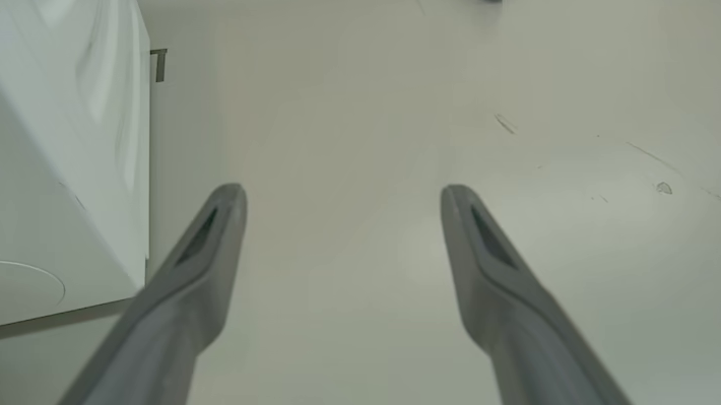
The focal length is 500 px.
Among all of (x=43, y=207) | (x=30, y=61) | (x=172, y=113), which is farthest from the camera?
(x=172, y=113)

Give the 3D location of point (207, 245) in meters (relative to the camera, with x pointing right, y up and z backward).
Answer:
(-0.025, -0.007, -0.082)

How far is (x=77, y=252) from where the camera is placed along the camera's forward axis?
35.6 centimetres

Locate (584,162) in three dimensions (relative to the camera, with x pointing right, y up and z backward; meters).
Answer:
(0.257, 0.046, -0.593)

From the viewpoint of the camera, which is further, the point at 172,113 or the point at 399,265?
the point at 172,113

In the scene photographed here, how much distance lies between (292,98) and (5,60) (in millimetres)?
416

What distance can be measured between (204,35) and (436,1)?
372mm

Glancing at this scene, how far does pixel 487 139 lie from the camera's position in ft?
2.002

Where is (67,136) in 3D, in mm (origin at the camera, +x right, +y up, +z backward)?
(-189, 42, -306)

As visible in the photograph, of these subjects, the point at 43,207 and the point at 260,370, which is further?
the point at 260,370

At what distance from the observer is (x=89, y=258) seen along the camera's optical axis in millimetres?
366

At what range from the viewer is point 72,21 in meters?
0.344

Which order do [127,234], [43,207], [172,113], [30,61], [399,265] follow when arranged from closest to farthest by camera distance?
[30,61]
[43,207]
[127,234]
[399,265]
[172,113]

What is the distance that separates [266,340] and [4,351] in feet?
0.745

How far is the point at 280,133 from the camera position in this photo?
0.598 m

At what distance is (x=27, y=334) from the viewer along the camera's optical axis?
42.8 centimetres

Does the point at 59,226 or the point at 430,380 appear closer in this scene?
the point at 59,226

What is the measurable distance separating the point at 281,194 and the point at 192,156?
0.122m

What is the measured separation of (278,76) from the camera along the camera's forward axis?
0.661 metres

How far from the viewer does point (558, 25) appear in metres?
0.763

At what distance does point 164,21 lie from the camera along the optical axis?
72.7 centimetres

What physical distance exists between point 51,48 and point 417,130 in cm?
41.5

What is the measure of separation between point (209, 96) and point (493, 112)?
1.197 feet
